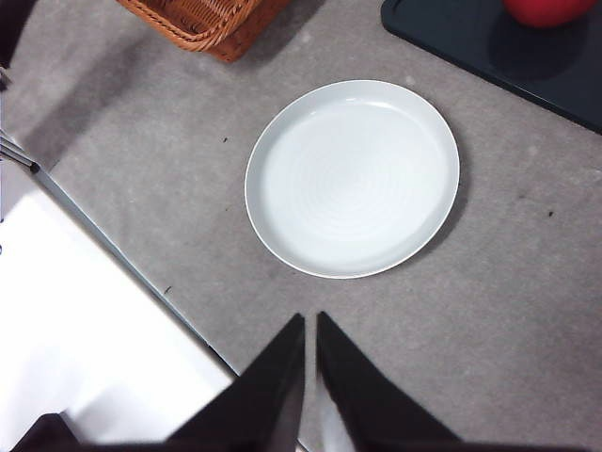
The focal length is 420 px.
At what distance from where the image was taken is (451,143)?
1.136 ft

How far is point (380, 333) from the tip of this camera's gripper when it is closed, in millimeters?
220

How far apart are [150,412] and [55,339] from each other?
12.8 centimetres

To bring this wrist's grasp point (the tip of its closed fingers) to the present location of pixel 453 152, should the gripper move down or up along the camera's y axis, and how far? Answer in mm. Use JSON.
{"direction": "up", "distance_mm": 88}

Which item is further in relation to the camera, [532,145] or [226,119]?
[226,119]

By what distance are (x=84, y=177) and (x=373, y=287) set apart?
0.339 metres

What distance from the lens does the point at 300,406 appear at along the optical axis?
0.109 m

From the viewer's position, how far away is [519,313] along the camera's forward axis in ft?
1.010

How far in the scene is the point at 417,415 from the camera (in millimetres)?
72

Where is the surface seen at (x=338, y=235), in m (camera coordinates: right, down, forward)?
(0.025, 0.009, 0.361)

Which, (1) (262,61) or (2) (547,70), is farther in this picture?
(1) (262,61)

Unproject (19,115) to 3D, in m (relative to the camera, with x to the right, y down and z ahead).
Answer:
(-0.360, -0.136, 0.529)

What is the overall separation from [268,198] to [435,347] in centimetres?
18.9

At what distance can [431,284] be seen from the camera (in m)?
0.331

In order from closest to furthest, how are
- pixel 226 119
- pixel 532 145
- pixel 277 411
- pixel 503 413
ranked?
pixel 277 411 < pixel 503 413 < pixel 532 145 < pixel 226 119

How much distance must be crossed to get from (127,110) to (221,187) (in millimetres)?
166

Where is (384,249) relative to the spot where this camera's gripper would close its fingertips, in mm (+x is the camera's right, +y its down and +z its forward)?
(60, -10, 220)

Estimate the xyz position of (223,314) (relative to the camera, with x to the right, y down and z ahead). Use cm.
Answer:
(-7.4, 7.9, 37.0)

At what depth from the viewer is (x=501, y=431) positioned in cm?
28.8

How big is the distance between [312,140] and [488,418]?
0.265 meters

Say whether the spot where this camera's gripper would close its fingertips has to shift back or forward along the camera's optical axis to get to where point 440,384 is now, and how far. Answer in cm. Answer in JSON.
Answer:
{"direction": "forward", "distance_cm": 18.4}

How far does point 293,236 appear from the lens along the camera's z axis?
1.215 ft

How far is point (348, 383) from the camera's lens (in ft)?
0.271

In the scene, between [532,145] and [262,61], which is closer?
[532,145]

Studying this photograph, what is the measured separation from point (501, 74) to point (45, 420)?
50.1cm

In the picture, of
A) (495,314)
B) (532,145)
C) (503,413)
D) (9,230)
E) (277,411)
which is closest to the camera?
(277,411)

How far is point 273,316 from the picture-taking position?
1.173ft
